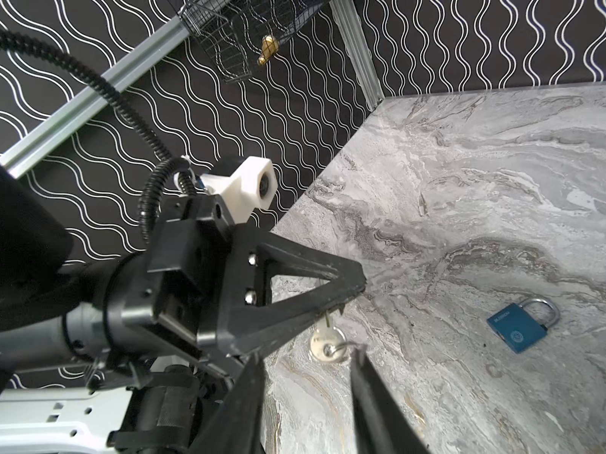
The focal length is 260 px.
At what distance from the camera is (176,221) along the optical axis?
0.125m

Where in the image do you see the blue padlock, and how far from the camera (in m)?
(517,328), 0.264 m

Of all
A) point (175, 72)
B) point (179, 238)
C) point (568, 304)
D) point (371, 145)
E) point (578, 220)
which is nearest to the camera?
point (179, 238)

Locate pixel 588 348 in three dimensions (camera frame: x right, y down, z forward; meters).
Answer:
(0.271, 0.108, 0.240)

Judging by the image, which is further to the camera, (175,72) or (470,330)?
(175,72)

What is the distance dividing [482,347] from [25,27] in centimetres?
70.2

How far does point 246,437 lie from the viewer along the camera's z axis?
2.68 inches

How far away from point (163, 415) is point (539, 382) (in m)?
0.387

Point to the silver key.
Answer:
[327,341]

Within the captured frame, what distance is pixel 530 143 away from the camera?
392mm

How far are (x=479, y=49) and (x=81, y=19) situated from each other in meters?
0.704

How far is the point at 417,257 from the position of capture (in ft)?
1.254

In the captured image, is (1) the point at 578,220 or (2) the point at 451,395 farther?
(1) the point at 578,220

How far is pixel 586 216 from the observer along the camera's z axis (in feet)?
0.981

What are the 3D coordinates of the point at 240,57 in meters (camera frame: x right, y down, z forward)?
(-0.131, -0.333, 0.527)

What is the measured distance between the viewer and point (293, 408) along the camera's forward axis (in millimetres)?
349

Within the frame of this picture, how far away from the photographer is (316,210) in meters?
0.576

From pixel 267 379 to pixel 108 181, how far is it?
0.421 m

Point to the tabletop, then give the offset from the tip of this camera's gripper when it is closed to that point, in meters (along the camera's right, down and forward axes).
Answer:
(508, 157), offset (0.328, -0.153, 0.303)

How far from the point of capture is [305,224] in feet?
1.845
